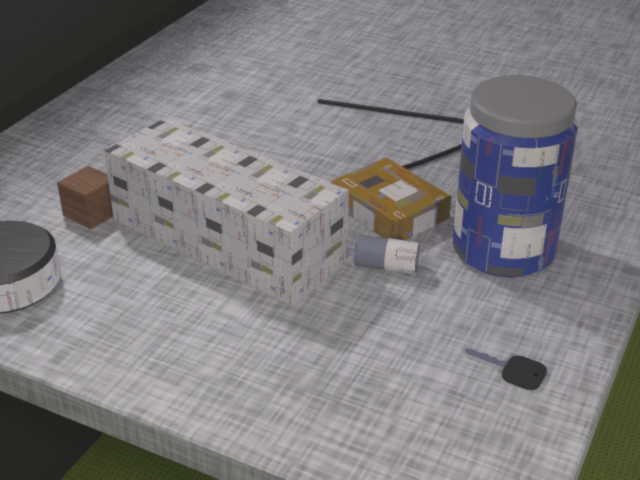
Question: The box at <230, 208> width?
a: 0.047 m
b: 0.445 m
c: 0.210 m
d: 0.099 m
Answer: d

Question: Report the depth value at the cube at <86, 197>.
a: 1.435 m
b: 0.837 m
Answer: b

Question: Let me know the length of the jar at <514, 174>.
a: 0.084 m
b: 0.159 m
Answer: b

Question: Width of the cube at <86, 197> please.
a: 0.012 m
b: 0.023 m
c: 0.044 m
d: 0.081 m
Answer: c

